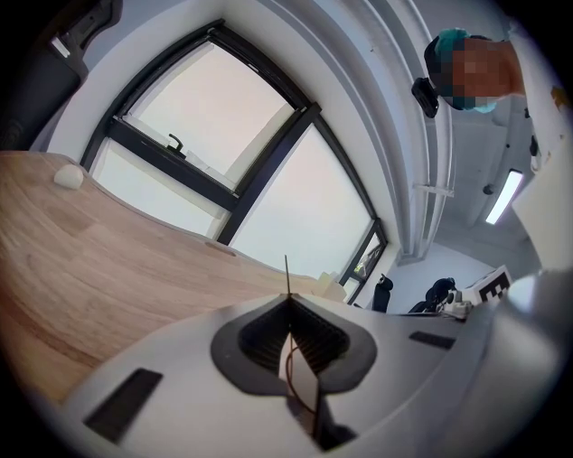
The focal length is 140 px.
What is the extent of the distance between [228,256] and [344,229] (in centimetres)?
134.3

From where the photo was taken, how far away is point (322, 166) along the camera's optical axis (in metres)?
1.03

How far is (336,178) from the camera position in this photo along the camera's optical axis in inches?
45.44

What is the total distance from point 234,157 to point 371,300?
2826 mm

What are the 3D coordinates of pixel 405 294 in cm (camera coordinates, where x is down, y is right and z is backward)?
(159.6, 286.8, -247.8)

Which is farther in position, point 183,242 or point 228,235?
point 228,235

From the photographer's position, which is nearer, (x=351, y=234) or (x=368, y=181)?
(x=368, y=181)

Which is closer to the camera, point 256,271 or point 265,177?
point 256,271

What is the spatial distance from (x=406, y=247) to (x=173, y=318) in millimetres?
3704

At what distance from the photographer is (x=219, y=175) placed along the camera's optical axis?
26.74 inches

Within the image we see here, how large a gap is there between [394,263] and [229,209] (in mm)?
3047

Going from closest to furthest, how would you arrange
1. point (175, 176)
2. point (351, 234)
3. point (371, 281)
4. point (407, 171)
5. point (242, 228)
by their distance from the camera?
point (175, 176) < point (242, 228) < point (407, 171) < point (351, 234) < point (371, 281)

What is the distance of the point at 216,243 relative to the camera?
45.9 centimetres

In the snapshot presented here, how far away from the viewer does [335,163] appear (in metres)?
1.09

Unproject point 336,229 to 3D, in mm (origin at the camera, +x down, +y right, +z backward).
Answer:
(0, 524, -1376)

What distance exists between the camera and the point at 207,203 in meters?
0.68

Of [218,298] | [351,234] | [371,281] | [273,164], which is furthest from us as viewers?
[371,281]

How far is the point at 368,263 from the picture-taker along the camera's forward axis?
92.91 inches

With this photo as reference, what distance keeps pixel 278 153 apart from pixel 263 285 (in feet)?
2.27

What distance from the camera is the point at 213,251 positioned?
385mm

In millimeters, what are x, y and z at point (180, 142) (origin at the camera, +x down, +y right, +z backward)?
(-430, -524, -506)

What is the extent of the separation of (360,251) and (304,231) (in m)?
1.07

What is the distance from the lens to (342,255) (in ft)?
5.25
